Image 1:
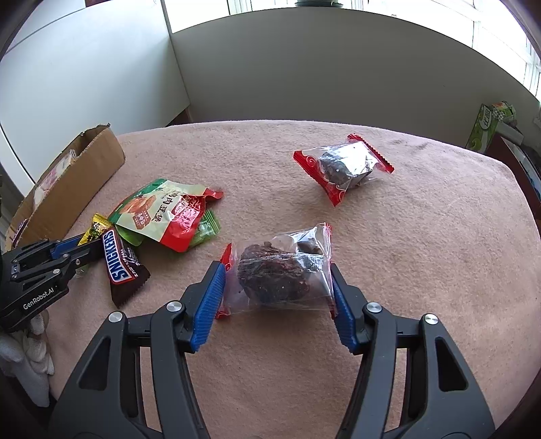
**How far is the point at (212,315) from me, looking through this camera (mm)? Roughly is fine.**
86

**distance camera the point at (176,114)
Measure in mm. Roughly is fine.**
642

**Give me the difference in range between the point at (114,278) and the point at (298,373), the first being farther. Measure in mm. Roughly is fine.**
32

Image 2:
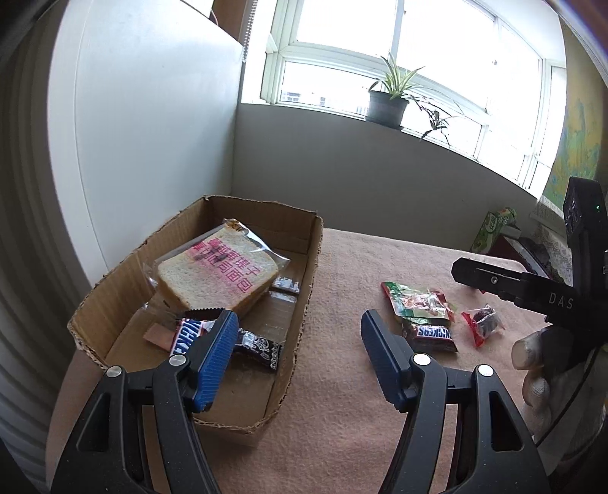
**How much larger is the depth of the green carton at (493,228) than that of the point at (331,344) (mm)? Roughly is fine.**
564

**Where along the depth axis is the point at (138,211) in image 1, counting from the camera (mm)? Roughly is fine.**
152

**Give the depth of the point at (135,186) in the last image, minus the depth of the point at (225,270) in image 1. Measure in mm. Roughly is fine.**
141

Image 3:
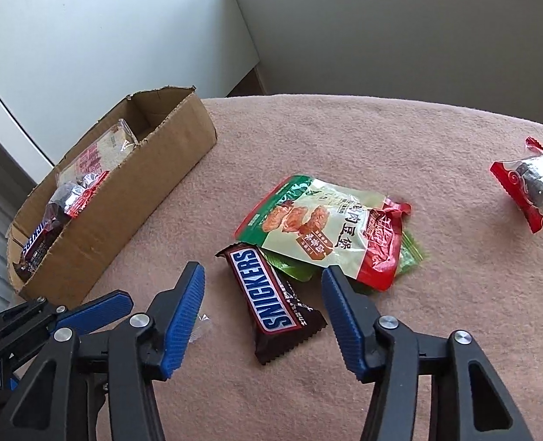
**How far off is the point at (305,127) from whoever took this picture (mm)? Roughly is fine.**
241

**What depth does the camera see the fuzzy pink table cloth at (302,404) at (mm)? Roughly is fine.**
115

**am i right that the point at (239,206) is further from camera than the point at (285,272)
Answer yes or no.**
yes

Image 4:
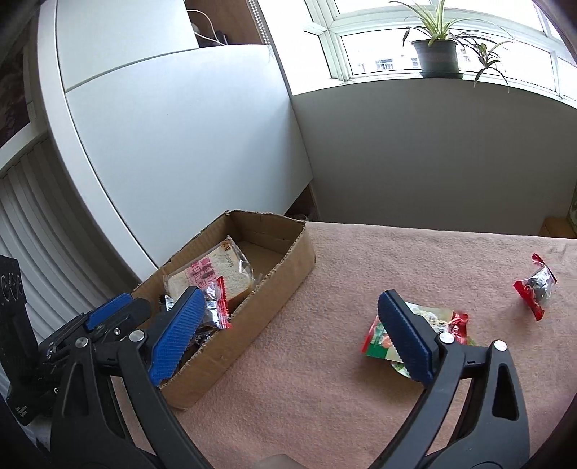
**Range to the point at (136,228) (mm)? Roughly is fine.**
301

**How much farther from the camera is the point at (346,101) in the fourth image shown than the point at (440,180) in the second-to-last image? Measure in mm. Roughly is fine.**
416

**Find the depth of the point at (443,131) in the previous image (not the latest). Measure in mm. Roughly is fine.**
189

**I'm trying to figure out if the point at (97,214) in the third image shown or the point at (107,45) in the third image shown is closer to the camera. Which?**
point at (97,214) in the third image shown

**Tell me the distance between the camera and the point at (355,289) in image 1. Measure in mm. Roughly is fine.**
88

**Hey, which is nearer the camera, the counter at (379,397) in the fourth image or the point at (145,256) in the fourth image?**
counter at (379,397) in the fourth image

